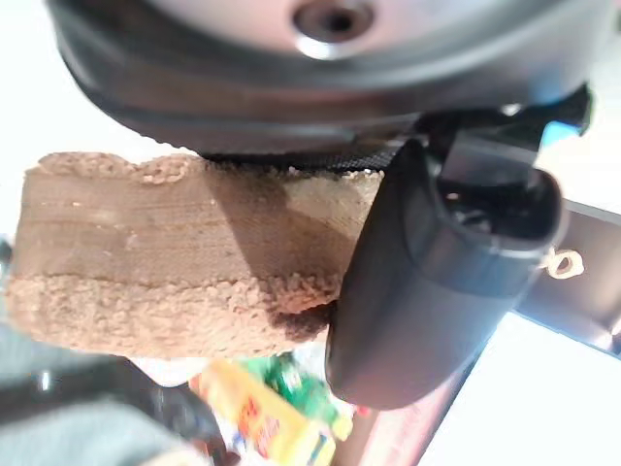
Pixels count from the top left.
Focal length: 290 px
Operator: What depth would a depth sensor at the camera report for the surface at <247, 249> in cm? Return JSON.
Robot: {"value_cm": 7.9}
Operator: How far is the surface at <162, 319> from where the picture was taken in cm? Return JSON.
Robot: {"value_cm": 7.6}
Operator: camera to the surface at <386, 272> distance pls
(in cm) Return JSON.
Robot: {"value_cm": 6.7}
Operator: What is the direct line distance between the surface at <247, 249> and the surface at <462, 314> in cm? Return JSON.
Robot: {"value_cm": 5.5}
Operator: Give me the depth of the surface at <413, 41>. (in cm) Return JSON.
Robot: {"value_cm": 4.2}
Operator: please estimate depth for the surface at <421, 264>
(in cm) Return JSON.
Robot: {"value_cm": 6.0}
